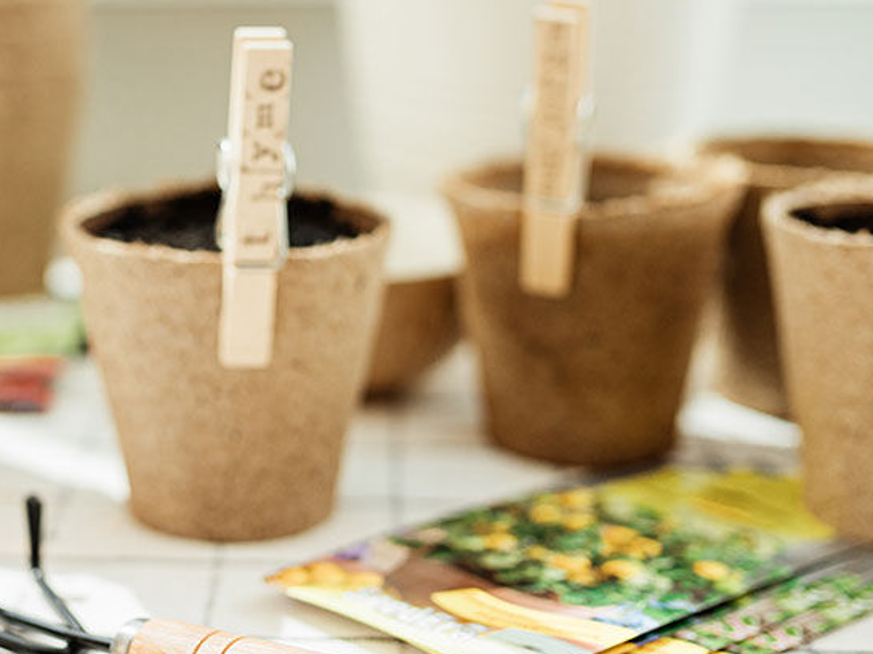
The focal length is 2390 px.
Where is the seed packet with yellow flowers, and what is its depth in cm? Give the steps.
Location: (571, 566)
Opposite edges: (269, 582), (827, 528)
Size in pixels = sqrt((827 - 269)^2 + (582 - 528)^2) = 561 px
True size ≈ 12.0 cm
Depth = focal length * true size / size in pixels = 2390 * 12.0 / 561 = 51.1 cm
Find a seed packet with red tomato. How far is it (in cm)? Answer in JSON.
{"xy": [787, 632], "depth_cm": 48.8}
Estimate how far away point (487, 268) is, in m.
0.58
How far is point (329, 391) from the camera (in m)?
0.53
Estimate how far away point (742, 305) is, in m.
0.61
